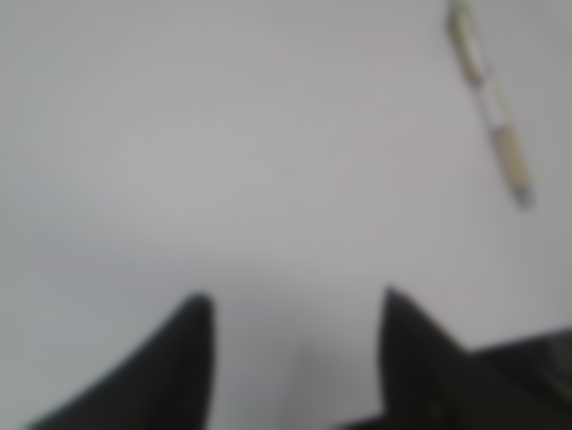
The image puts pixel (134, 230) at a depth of 30.3 cm.
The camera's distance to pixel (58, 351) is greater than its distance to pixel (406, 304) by 18.3 cm.
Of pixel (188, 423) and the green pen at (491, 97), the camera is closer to pixel (188, 423).
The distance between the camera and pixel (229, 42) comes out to 31.4 cm.
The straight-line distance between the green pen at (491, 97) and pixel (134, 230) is 23.8 cm.
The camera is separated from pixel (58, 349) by 29.6 cm.
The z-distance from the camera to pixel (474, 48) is 31.8 cm.
